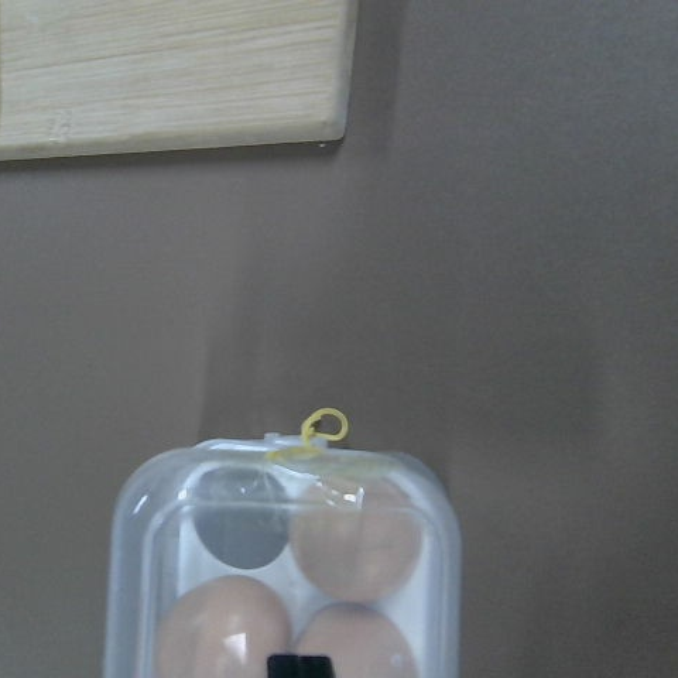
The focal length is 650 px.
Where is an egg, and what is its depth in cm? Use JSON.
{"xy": [228, 625], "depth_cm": 21.8}
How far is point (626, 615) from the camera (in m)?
0.213
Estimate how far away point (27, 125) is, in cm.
33.5
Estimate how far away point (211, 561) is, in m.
0.245
